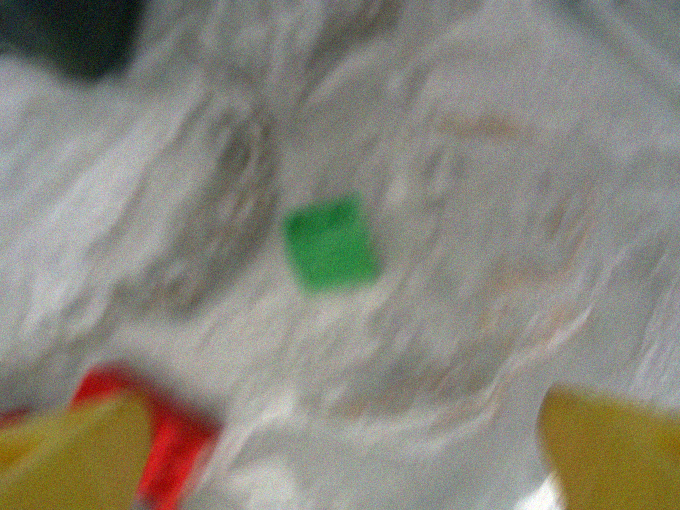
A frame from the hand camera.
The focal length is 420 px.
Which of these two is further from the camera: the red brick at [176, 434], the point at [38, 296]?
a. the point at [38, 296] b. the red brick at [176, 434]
a. the point at [38, 296]
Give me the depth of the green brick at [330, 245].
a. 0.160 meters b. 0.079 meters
a. 0.160 meters
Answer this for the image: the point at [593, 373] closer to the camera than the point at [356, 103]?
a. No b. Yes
b. Yes
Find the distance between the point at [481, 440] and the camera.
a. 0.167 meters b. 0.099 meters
a. 0.167 meters
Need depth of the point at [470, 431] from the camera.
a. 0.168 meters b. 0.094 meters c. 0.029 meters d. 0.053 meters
a. 0.168 meters
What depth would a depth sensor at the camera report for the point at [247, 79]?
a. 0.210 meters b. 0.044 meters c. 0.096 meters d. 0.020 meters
a. 0.210 meters
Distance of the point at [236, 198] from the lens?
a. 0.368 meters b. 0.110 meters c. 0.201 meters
c. 0.201 meters
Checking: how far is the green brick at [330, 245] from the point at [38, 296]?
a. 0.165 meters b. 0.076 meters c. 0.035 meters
a. 0.165 meters
